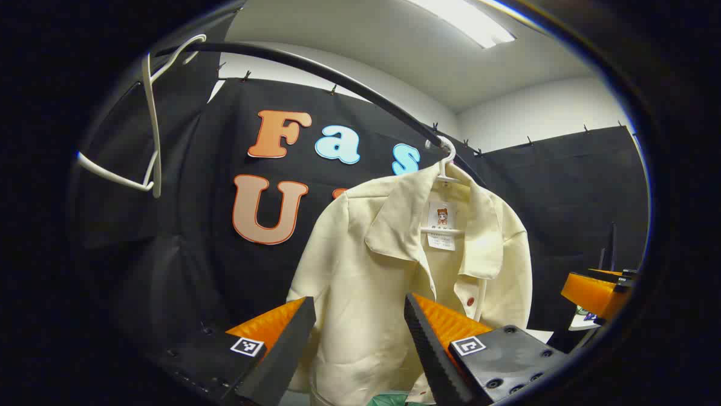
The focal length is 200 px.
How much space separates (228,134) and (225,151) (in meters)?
0.102

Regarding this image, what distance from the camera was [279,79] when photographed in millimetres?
923

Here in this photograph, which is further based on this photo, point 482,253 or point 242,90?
point 242,90

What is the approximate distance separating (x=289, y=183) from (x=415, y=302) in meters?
0.774

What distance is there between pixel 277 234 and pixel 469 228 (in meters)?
0.697

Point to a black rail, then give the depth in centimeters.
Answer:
[311,71], 18.9 centimeters

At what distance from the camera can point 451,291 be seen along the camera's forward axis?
0.811ft

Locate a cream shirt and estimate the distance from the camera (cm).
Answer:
[391,274], 26.6 cm

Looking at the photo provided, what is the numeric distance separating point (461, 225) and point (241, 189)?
79.9cm

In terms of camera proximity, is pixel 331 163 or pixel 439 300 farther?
pixel 331 163

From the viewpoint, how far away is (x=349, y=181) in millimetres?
895

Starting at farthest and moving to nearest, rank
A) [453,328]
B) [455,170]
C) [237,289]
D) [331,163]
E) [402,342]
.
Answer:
[331,163] → [237,289] → [455,170] → [402,342] → [453,328]

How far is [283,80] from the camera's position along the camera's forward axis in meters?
0.931

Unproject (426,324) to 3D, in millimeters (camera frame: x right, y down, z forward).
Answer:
(42, 85, 93)

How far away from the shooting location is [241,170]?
71.9 centimetres

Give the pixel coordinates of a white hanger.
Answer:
(447, 165)

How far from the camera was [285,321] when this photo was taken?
3.80 inches

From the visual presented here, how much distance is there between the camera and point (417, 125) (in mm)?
295

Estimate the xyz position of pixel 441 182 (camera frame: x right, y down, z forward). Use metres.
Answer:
(0.149, -0.043, 0.330)

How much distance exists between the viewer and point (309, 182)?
2.719 feet
